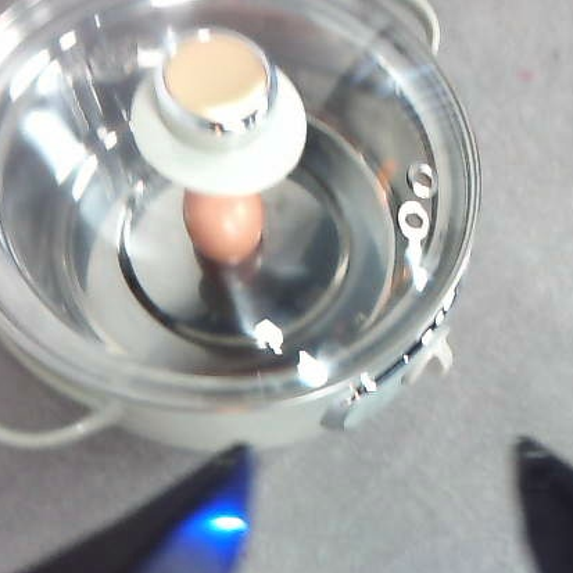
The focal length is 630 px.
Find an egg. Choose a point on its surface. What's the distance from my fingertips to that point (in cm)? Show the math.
Where the fingertips would meet: pixel (381, 459), depth ≈ 13.3 cm
Egg: pixel (222, 228), depth ≈ 33.0 cm
Ahead = object depth - fingertip depth = 33.0 - 13.3 = 19.7 cm
Right of the fingertips ≈ -8.3 cm
Down from the fingertips ≈ -8.1 cm
Distance = sqrt(ahead^2 + right^2 + down^2) = sqrt(19.7^2 + (-8.3)^2 + (-8.1)^2) = 22.9 cm
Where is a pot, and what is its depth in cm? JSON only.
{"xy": [138, 408], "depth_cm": 26.1}
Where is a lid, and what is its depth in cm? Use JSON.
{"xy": [346, 165], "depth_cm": 39.6}
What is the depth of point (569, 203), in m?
0.479
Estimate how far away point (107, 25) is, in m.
0.321
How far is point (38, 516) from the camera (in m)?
0.362
